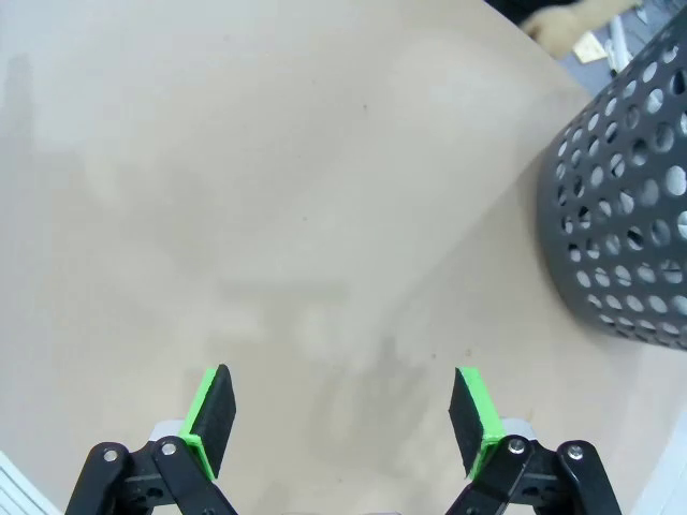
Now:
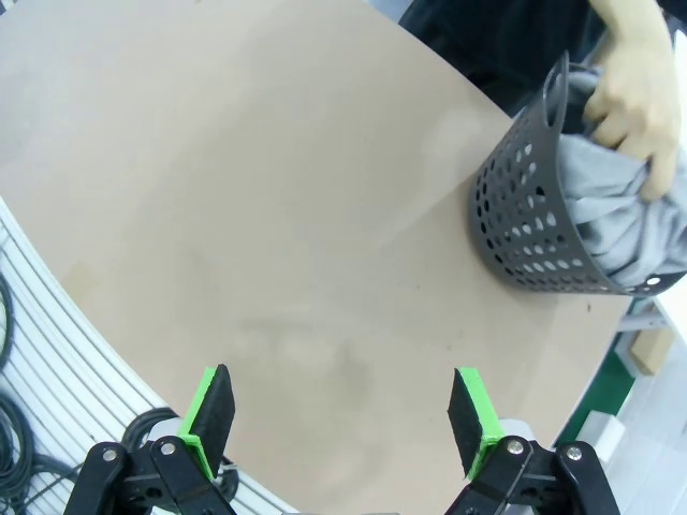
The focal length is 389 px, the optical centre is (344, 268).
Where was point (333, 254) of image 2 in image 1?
[321, 315]
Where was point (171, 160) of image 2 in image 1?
[51, 171]
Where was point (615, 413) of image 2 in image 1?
hidden
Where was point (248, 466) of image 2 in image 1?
out of view
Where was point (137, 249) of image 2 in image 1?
[15, 322]
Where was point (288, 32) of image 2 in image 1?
out of view
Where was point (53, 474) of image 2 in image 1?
out of view
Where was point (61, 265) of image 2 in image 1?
out of view
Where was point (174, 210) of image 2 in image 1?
[56, 256]
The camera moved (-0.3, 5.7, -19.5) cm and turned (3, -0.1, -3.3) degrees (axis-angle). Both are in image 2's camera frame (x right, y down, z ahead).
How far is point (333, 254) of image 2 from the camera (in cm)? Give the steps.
In image 1: (321, 315)
Lens distortion: small
With the camera's turn undone = (321, 315) rotated by (-3, 0.1, 3.3) degrees = (318, 334)
Shift in y = 334 − 254 = 80 px
Pixels from centre = 334 − 268 = 66 px
Depth = (focal length × move down − pixels from centre × move ahead) / shift = (389 × 5.7 − 66 × (-19.5)) / 80 = (2217.3 − (-1287)) / 80 = 3504.3 / 80 = 43.8 cm
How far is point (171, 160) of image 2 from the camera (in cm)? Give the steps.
In image 1: (51, 171)
Lens distortion: too large to triangulate
Depth ≈ 41.9 cm
